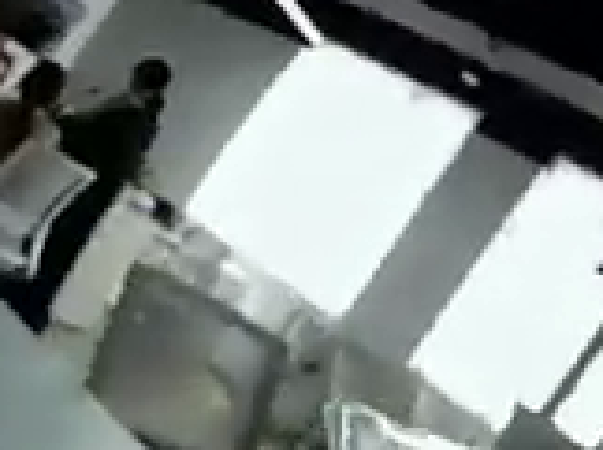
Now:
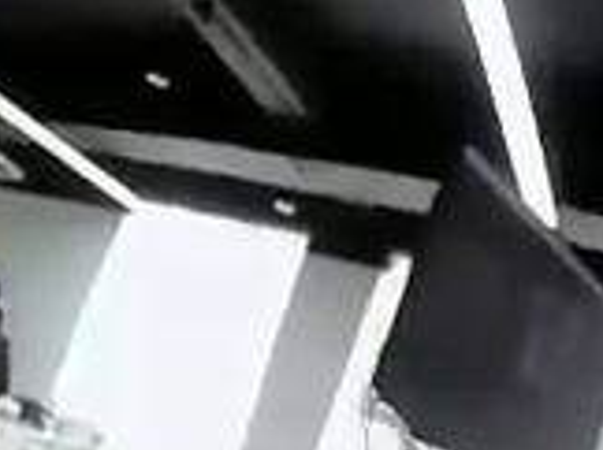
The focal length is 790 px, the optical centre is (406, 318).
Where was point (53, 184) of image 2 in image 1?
[238, 0]
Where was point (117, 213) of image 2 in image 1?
[296, 44]
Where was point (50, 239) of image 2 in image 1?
[221, 53]
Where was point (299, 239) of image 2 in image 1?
[471, 115]
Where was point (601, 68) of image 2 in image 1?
out of view
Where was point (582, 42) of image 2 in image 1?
out of view
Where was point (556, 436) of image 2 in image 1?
out of view
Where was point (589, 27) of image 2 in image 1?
out of view
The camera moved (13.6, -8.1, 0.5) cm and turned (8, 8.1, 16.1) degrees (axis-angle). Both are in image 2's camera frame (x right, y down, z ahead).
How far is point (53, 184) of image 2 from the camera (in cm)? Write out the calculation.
Match in image 1: (238, 0)
Lens distortion: too large to triangulate
Depth: about 579.2 cm
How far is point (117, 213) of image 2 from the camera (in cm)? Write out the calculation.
Match in image 1: (296, 44)
Lens distortion: too large to triangulate
Depth: about 566.4 cm
